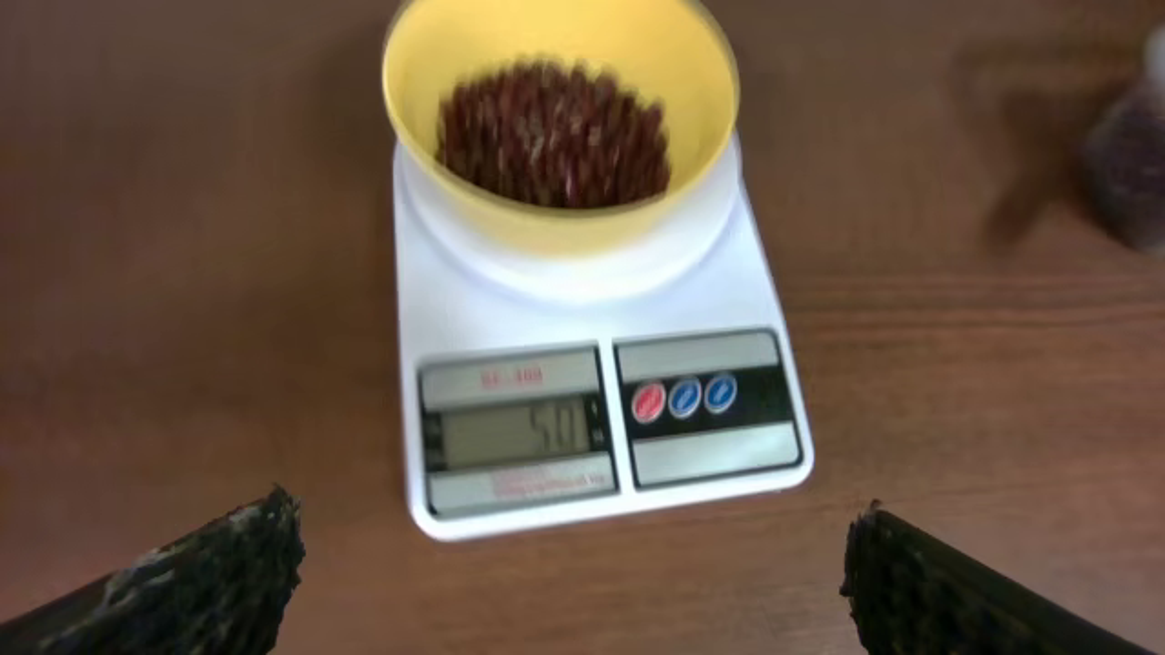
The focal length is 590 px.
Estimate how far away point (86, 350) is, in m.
0.227
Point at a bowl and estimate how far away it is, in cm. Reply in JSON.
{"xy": [648, 39], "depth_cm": 23.4}
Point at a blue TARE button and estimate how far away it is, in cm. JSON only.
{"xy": [685, 392], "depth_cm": 22.9}
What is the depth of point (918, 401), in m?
0.261
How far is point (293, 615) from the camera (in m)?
0.201
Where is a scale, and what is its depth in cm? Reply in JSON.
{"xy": [601, 390], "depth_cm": 22.4}
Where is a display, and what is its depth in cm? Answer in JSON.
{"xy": [532, 430], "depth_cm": 21.7}
